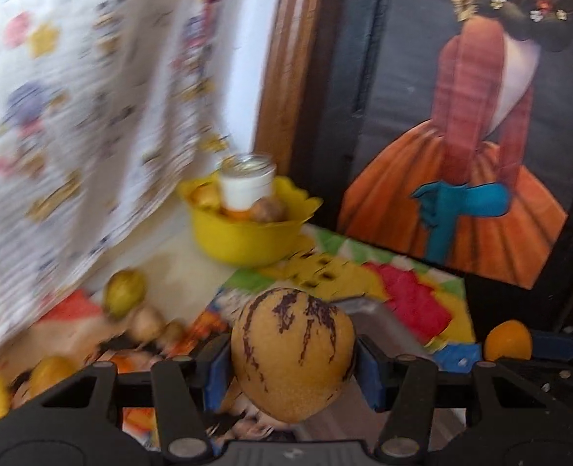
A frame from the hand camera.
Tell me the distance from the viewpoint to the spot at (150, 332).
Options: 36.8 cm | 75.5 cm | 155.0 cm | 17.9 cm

36.8 cm

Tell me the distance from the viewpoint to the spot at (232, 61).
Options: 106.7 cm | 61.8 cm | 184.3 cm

61.8 cm

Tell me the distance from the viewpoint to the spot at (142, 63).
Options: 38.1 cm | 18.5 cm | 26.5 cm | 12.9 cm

38.1 cm

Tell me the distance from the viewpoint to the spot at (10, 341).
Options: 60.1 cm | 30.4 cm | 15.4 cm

30.4 cm

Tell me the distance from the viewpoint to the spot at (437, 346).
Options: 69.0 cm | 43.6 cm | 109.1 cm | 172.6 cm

43.6 cm

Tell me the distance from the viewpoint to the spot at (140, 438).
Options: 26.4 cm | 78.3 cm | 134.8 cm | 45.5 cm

26.4 cm

